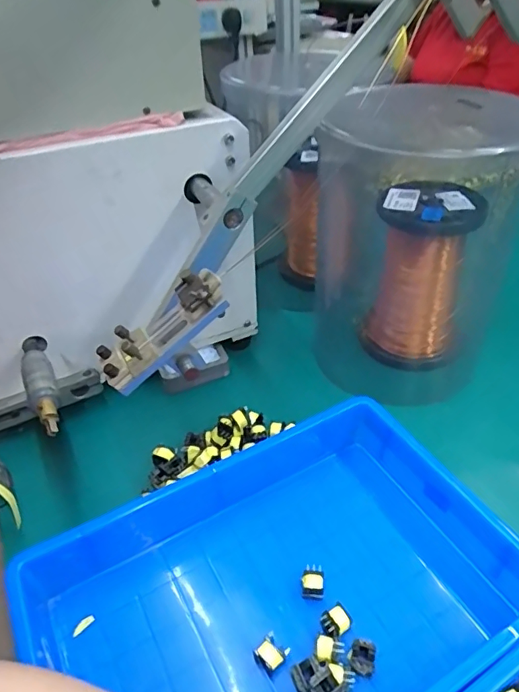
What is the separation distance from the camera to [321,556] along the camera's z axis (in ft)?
1.524

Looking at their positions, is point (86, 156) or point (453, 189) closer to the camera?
point (86, 156)

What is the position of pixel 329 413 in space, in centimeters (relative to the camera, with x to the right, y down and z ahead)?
(7.2, 7.0, 51.4)

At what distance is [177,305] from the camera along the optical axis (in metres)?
0.451

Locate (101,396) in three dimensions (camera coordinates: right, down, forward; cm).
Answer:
(-18.9, 6.0, 59.6)

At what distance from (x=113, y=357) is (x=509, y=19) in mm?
431

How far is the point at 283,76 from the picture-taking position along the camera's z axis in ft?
2.873

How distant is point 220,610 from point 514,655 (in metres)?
0.223

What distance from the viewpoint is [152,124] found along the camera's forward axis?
47.5 cm

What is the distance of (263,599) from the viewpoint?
43.0 centimetres

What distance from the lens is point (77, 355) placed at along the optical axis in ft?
1.870

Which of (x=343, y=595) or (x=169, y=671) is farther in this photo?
(x=343, y=595)

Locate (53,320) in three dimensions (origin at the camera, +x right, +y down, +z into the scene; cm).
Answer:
(-21.7, -2.7, 52.7)

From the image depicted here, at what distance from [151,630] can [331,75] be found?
1.642 feet

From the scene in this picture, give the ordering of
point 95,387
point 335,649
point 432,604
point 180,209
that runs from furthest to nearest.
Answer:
point 95,387
point 180,209
point 432,604
point 335,649

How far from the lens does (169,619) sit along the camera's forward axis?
1.367 feet

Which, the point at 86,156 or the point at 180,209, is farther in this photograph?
the point at 180,209

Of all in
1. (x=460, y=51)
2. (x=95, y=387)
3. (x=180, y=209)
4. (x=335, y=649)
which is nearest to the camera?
(x=335, y=649)

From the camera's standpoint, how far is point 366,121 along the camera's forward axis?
49.3cm

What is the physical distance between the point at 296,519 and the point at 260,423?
11.8 centimetres

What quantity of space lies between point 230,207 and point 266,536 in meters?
0.309

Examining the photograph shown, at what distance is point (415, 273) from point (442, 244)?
4.8 cm

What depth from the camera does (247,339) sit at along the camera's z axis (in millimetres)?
683
